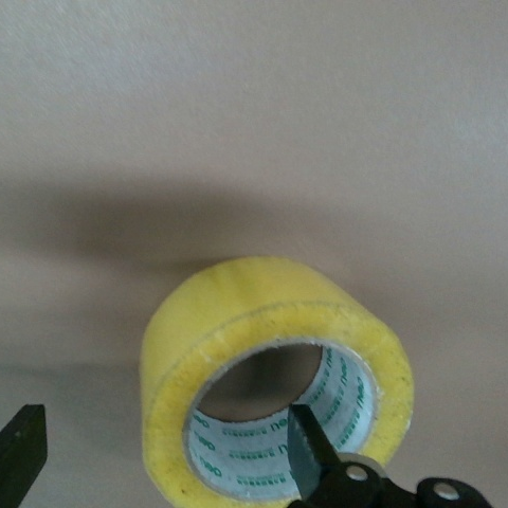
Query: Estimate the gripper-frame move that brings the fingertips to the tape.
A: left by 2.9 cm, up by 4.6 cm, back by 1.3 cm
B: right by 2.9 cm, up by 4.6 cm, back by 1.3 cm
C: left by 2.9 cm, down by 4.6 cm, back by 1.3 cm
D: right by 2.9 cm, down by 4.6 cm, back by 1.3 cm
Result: B
